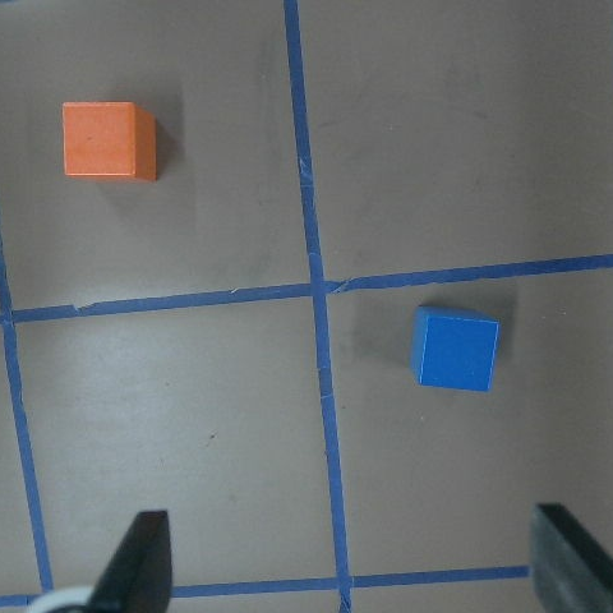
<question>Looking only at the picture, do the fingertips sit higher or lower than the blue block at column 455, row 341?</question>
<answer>lower</answer>
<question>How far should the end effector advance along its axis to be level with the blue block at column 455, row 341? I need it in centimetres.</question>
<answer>~23.7 centimetres</answer>
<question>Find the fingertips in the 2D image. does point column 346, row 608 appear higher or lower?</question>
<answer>lower</answer>
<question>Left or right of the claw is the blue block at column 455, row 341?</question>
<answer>right</answer>
